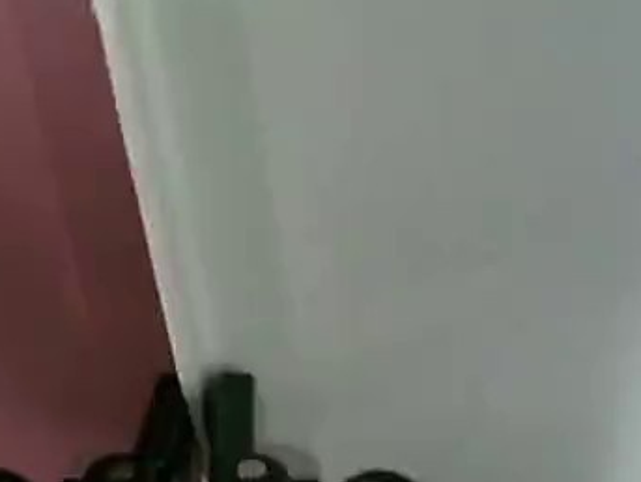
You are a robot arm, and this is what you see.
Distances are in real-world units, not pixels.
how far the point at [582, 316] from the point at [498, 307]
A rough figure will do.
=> Around 0.02 m.
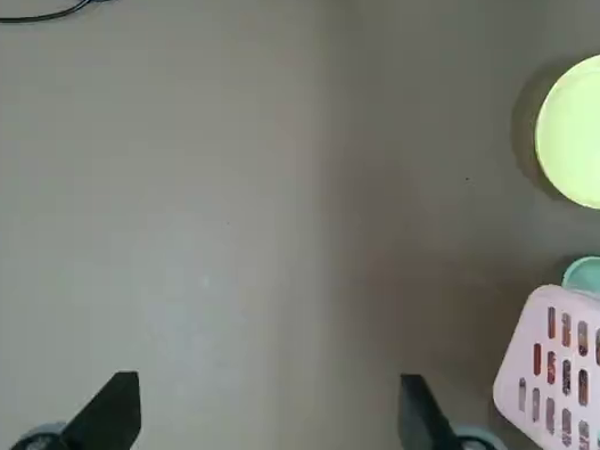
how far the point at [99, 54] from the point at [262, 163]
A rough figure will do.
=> Around 0.23 m.
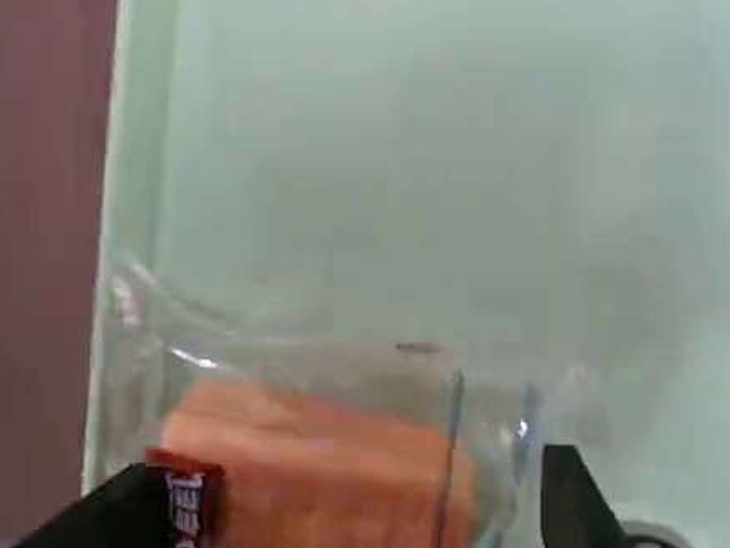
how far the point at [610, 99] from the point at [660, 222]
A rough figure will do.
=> Around 0.04 m.
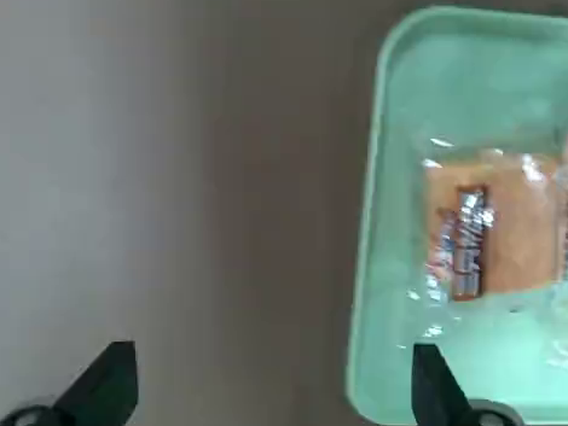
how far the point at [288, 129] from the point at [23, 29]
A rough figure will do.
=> Around 0.15 m.
